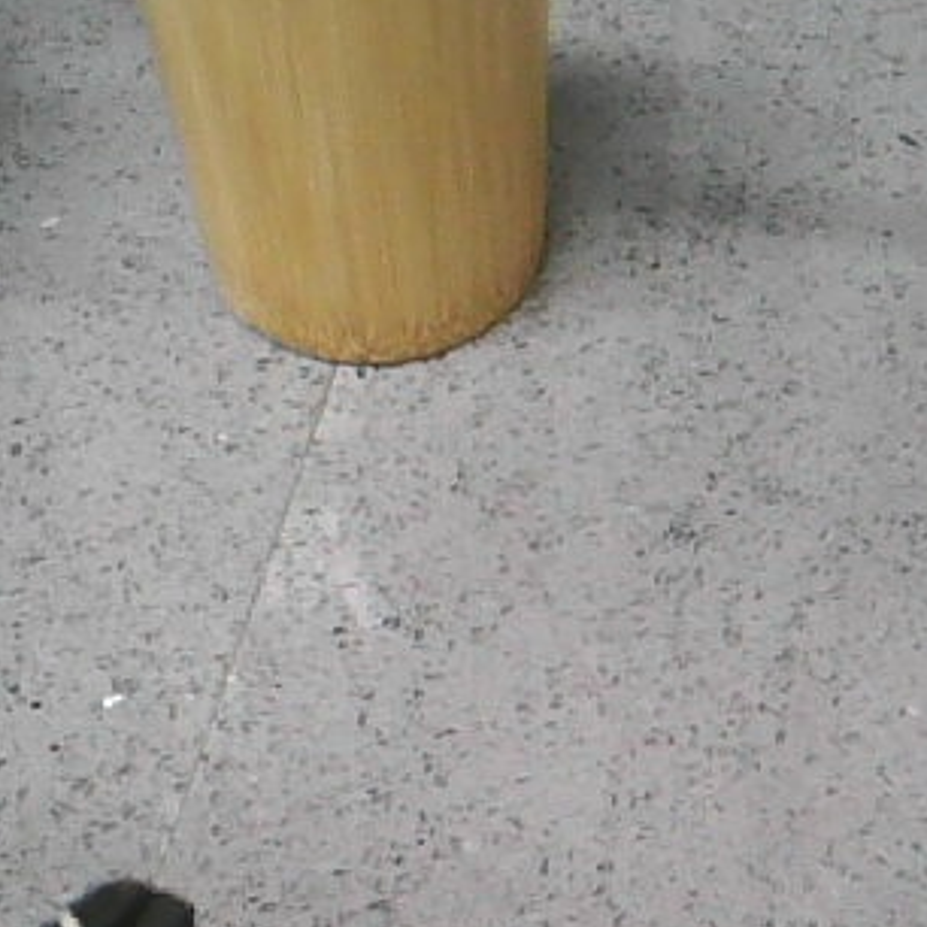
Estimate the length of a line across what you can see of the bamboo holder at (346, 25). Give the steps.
Physical size: about 7.5 cm
Edge pixels: (177, 119), (543, 119)
Size in pixels = 543 - 177 = 366 px
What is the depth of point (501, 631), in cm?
30.3
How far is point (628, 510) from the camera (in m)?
0.319
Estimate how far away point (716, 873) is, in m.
0.275
